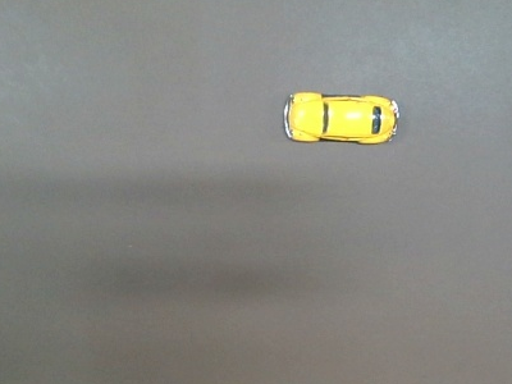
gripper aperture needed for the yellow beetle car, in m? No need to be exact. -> 0.04
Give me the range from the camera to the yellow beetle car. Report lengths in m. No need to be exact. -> 0.47
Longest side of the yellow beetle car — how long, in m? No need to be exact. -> 0.11
